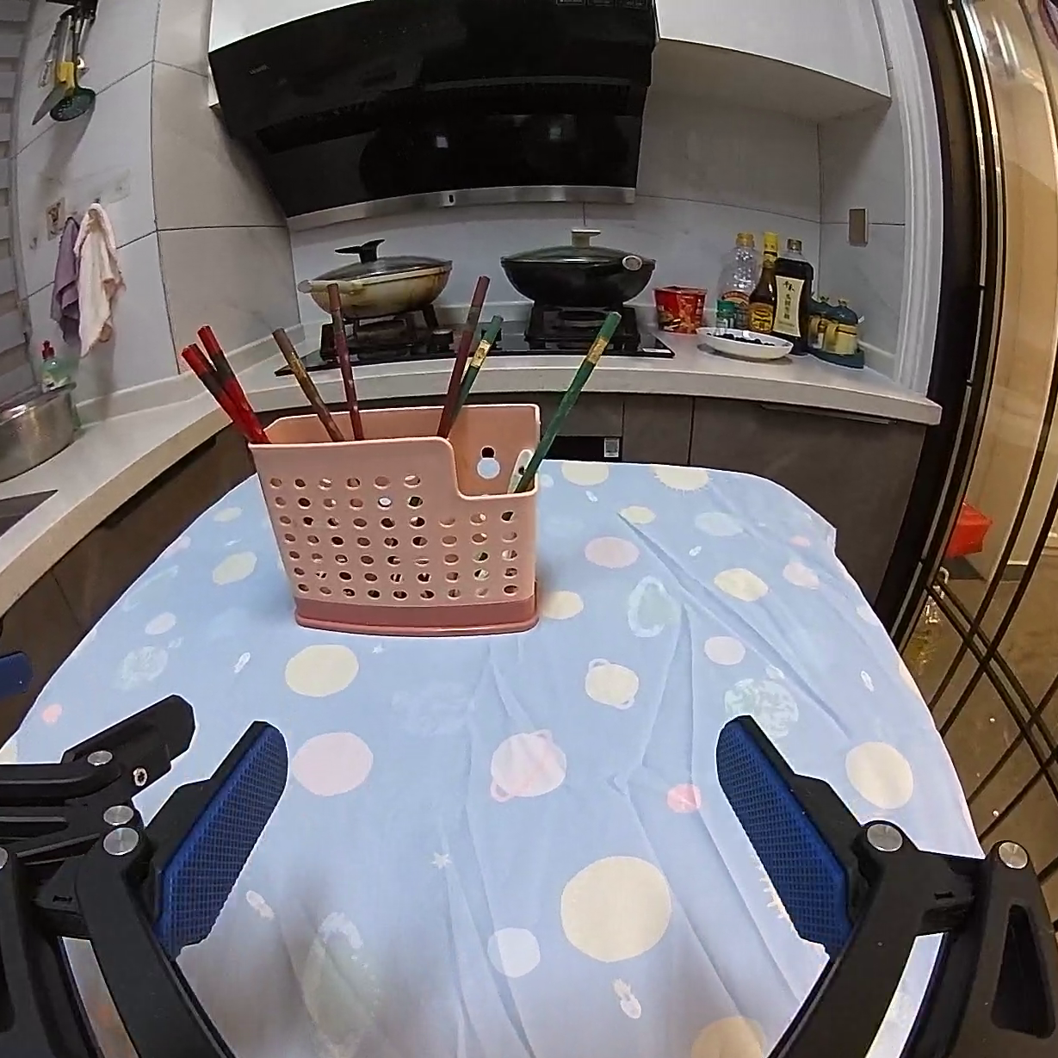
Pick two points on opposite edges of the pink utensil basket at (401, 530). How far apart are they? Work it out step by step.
Real span ≈ 16.0 cm
Edge pixels: (394, 409), (403, 634)
Span in the image = √((403 − 394)² + (634 − 409)²) = 225 px
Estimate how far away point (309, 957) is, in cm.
18.8
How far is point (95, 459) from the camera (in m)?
0.64
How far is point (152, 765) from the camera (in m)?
0.12
